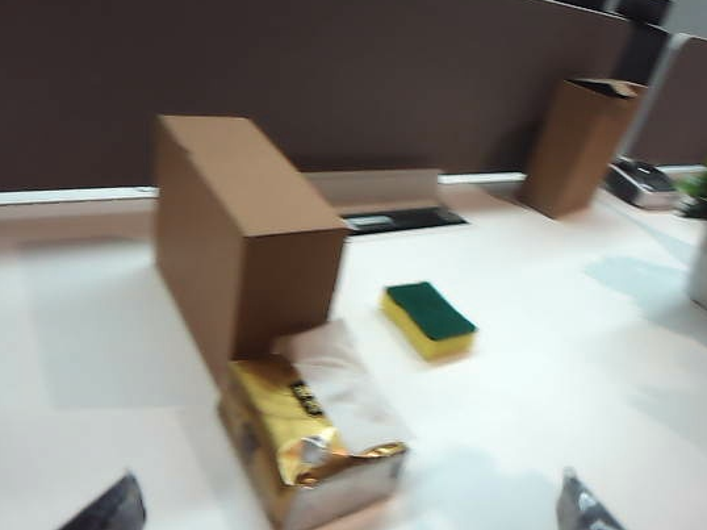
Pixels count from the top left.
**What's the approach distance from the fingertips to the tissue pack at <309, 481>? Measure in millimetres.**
221 mm.

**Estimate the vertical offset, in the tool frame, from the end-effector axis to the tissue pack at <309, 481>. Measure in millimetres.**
254 mm down.

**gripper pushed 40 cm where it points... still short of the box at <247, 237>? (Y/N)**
N.

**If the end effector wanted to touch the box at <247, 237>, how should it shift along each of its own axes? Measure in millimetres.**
111 mm to the left, 119 mm down, 326 mm forward.

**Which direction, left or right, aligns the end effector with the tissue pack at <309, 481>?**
Left.

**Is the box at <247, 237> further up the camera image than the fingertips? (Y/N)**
Y.

